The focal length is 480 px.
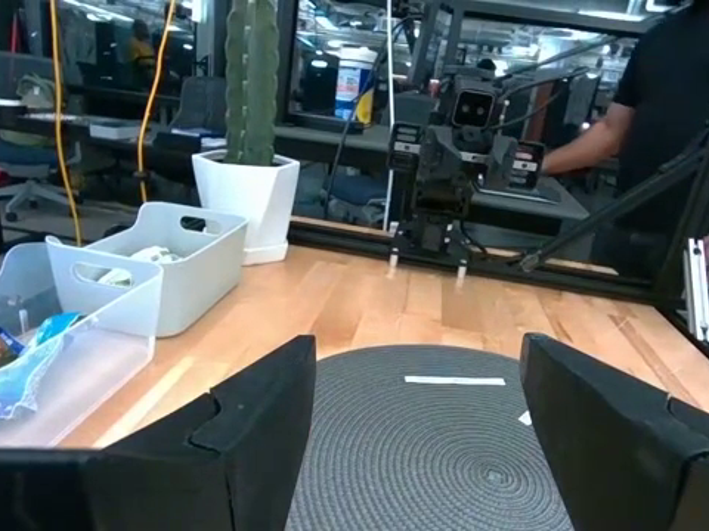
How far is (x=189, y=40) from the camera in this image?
2.910 meters

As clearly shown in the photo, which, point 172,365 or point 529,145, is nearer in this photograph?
point 172,365

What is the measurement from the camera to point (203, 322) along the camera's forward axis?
50.0cm

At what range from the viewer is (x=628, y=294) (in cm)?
74.0

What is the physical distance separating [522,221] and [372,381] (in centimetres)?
75.6

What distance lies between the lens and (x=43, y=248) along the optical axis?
43.0cm

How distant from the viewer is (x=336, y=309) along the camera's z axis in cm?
57.4

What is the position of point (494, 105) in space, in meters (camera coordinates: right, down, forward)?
(0.169, -0.194, 0.576)

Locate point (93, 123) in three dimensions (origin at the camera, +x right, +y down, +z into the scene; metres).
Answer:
(-1.130, -0.618, 2.086)

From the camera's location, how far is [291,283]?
2.054ft

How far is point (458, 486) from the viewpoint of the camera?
323 millimetres

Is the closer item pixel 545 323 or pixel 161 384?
pixel 161 384

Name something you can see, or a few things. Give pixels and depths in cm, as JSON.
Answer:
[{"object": "blue wrapper", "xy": [27, 359], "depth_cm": 26.8}]

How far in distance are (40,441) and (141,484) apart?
32.9cm

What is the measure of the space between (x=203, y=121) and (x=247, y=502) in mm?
2789

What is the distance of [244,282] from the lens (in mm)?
611

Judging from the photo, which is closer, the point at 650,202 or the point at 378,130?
the point at 650,202

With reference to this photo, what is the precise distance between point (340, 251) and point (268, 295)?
0.723 ft
